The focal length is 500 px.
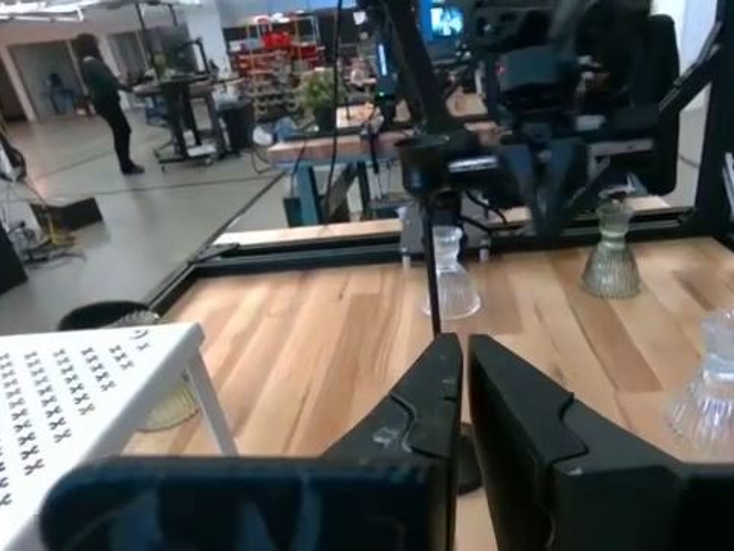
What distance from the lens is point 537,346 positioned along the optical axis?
47.2 cm

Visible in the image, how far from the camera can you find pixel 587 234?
2.150 feet

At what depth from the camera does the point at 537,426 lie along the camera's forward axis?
64mm

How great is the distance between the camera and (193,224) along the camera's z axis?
3.789 metres

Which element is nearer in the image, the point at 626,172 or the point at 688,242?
the point at 626,172

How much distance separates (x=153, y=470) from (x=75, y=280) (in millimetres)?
3537

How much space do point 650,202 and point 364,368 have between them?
571 millimetres

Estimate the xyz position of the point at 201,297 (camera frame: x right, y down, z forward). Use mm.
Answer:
(-227, 31, 711)

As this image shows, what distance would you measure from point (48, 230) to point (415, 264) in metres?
3.966

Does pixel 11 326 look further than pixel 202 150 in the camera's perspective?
No

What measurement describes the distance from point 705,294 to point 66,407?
0.569 meters

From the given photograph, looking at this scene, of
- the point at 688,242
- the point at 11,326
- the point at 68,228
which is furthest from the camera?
the point at 68,228

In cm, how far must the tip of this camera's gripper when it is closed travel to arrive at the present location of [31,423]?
20.9

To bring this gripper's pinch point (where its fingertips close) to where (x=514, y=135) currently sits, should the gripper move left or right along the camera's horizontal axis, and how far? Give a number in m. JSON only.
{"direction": "right", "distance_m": 0.103}

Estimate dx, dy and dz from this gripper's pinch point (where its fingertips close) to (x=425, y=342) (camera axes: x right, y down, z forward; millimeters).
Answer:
(41, 49, 408)

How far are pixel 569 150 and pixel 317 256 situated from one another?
0.428 m

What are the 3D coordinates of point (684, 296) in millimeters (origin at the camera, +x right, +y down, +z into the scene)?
(348, 23, 509)

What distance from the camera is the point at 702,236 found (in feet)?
2.060

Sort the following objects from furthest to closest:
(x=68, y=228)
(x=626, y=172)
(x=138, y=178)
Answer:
(x=138, y=178) > (x=68, y=228) > (x=626, y=172)

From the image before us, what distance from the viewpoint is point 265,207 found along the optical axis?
12.748 ft

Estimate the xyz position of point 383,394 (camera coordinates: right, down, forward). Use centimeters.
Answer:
(1.5, 10.8, 45.1)

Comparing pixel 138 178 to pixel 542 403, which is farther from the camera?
pixel 138 178

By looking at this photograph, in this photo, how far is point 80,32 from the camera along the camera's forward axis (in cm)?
431.7

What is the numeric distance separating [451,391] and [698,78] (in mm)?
653

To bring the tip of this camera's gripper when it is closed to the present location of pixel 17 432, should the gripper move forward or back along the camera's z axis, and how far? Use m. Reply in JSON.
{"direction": "forward", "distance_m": 0.116}

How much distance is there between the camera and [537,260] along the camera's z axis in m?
0.642

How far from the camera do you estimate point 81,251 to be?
3.626 metres
